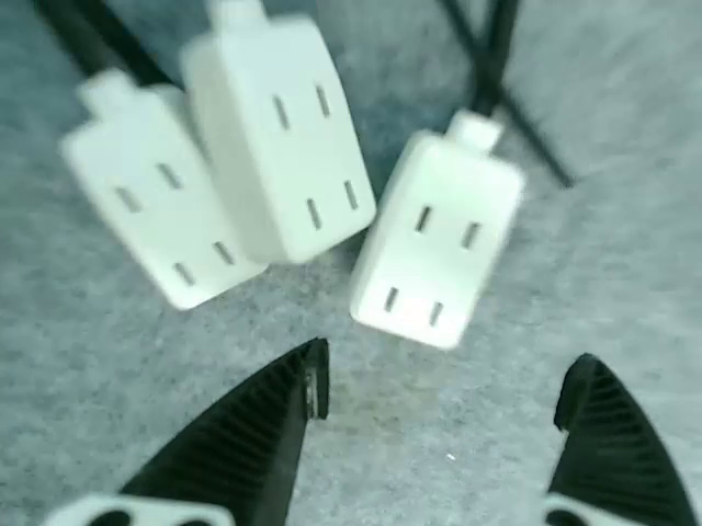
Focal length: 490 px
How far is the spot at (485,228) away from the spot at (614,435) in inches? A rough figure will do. 2
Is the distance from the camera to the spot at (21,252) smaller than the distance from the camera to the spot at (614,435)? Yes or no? no
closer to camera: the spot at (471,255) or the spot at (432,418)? spot at (471,255)
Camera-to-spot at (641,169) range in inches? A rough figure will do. 5
